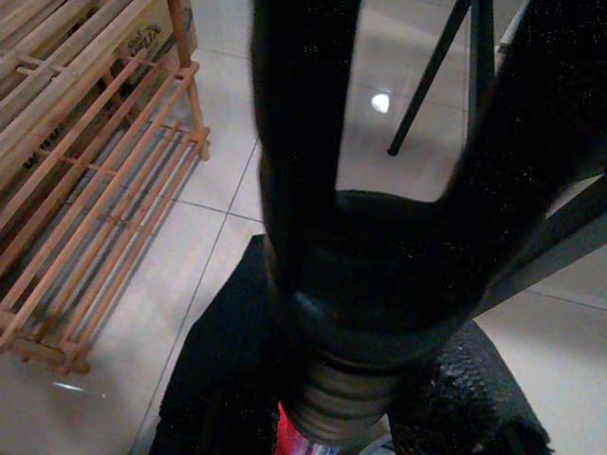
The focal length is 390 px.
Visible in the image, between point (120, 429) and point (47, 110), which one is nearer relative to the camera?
point (47, 110)

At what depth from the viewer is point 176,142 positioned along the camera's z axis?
0.904 m

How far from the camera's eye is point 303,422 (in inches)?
2.97

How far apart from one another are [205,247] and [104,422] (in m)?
0.357

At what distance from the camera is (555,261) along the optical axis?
0.268 metres

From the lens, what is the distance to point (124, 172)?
2.109ft

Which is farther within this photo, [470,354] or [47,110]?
[47,110]

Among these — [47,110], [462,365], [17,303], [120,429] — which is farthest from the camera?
[120,429]

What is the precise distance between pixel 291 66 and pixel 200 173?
91.4cm

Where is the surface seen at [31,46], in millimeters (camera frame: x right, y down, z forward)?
(-322, -210, 448)

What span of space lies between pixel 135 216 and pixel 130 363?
30.0 centimetres

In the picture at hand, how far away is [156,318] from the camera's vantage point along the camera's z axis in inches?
29.25

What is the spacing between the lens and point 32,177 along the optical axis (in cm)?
52.8

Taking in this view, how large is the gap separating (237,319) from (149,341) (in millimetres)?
746

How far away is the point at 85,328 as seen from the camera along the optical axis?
2.263 feet

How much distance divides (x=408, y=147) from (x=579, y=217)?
81.2 centimetres

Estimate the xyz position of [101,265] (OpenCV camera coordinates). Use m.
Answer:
(-0.409, 0.079, 0.761)

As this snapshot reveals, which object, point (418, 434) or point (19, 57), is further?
point (19, 57)

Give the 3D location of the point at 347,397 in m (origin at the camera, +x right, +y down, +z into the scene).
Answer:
(0.006, 0.027, 0.061)

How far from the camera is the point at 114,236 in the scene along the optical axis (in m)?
0.791

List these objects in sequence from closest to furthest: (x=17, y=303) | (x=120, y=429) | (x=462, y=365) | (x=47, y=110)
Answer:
(x=462, y=365), (x=47, y=110), (x=17, y=303), (x=120, y=429)

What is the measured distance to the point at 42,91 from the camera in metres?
0.421

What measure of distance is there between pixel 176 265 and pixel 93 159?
0.257m
